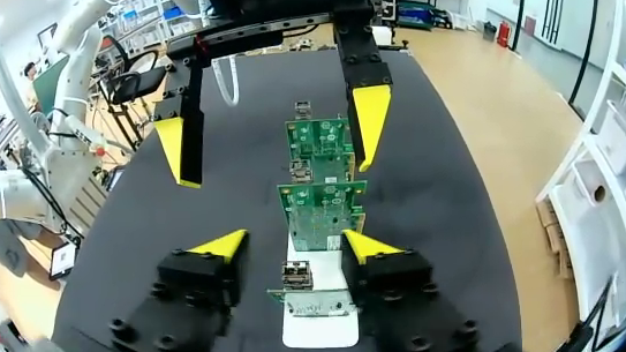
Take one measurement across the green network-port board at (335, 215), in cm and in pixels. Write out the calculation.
True size ~ 6.6 cm
Edges: (287, 218), (365, 214)
Size in pixels = sqrt((365 - 287)**2 + (218 - 214)**2) = 78 px
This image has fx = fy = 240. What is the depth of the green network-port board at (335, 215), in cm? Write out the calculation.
Distance from the camera = focal length * true size / size in pixels = 240 * 6.6 / 78 = 20.3 cm
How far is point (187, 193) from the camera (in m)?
0.360
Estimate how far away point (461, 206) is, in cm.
29.3
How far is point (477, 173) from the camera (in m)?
0.328
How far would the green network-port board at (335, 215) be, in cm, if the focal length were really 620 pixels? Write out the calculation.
Distance from the camera = focal length * true size / size in pixels = 620 * 6.6 / 78 = 52.5 cm
